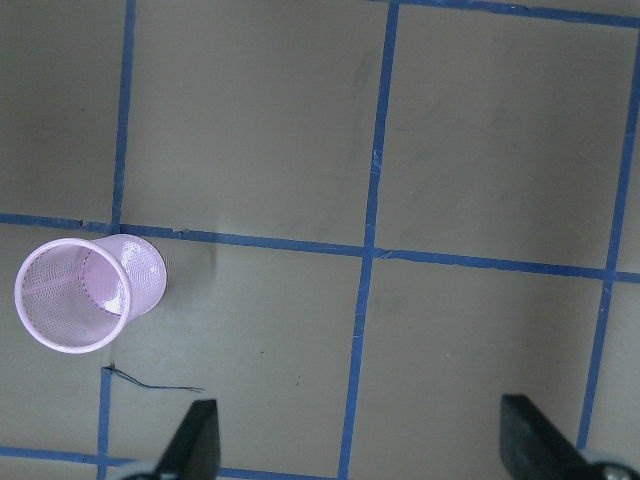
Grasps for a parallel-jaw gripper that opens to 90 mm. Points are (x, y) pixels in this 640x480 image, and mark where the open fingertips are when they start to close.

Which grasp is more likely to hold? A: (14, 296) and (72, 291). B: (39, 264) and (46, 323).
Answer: A

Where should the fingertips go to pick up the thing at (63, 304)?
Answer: [[110, 286], [163, 307]]

